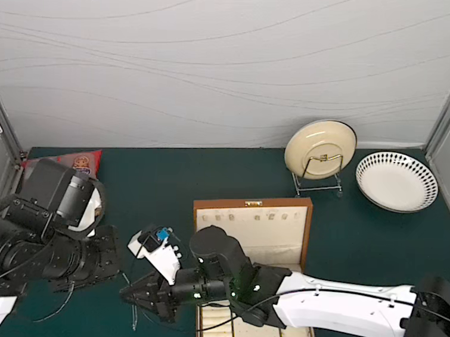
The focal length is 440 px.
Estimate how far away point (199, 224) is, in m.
0.871
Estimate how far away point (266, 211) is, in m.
0.868
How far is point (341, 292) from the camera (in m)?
0.552
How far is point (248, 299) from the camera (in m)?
0.627
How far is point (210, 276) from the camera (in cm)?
63.7
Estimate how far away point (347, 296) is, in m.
0.546
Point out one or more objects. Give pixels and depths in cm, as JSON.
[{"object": "brown wooden jewelry box", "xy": [284, 229], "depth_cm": 88.9}, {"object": "wire plate stand", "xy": [321, 173], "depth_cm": 108.4}, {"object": "red candy bag", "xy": [88, 162], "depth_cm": 114.2}, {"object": "cream plate on stand", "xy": [322, 149], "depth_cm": 103.2}]
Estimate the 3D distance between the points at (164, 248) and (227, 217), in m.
0.230
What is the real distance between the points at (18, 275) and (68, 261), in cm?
9.2
